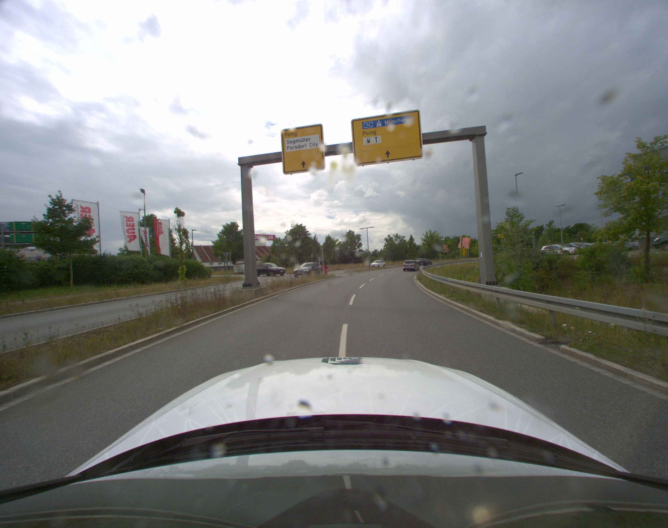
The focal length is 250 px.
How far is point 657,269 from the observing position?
9910 mm

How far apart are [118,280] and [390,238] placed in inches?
2570

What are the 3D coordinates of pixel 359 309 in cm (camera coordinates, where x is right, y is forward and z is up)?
(69, 838, -154)

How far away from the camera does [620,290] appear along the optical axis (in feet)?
31.9

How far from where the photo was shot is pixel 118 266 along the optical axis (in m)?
20.5

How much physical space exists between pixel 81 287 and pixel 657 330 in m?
28.3

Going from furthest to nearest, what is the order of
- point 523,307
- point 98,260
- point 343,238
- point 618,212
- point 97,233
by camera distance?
point 343,238, point 97,233, point 98,260, point 618,212, point 523,307

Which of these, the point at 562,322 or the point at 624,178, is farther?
the point at 624,178

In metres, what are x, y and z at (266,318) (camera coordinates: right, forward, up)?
(-2.03, 7.05, -1.55)

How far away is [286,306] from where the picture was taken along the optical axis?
891 centimetres

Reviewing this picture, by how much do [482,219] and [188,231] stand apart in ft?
60.8

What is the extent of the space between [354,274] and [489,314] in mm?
22030

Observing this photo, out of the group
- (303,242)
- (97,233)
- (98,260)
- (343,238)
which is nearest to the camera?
(98,260)

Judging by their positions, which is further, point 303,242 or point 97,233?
point 303,242

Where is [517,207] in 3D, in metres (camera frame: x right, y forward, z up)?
(14.51, 20.27, 4.41)

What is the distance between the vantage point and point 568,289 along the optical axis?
12751 millimetres

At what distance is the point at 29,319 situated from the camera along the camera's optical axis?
25.2ft

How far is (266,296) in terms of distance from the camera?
10971mm

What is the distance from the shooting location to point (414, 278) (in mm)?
22521

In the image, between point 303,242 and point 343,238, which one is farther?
point 343,238

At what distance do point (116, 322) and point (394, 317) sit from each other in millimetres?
7513

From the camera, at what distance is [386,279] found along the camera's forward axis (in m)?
21.6

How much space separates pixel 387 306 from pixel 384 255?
69250 mm
